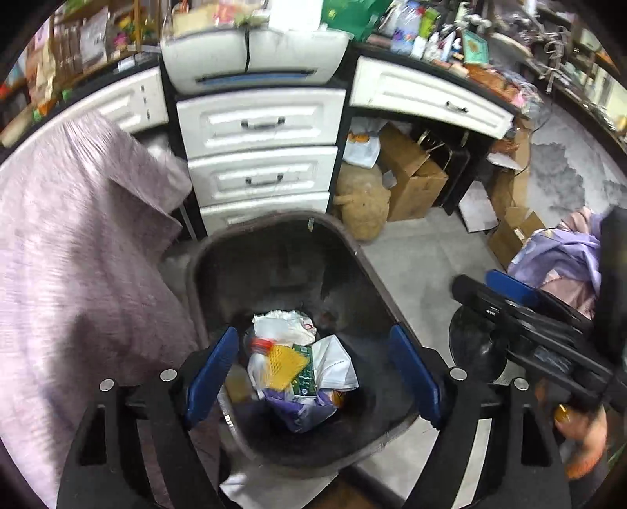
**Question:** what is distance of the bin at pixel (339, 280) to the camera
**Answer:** 34.7 cm.

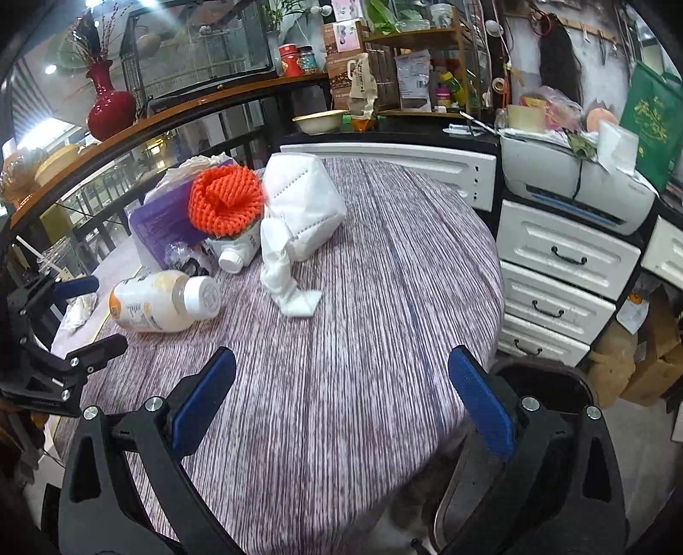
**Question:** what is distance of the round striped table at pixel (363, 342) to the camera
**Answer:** 19.4 cm.

